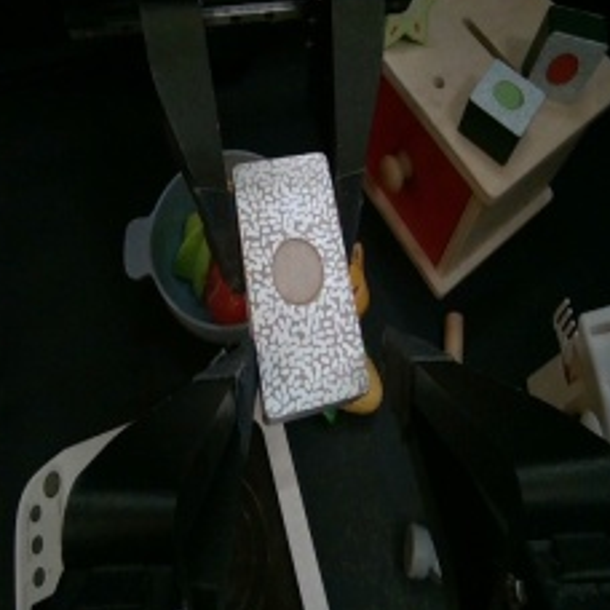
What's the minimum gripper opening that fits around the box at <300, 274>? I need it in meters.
0.036
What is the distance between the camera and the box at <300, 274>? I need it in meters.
0.155
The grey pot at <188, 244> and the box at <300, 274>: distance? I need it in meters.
0.193
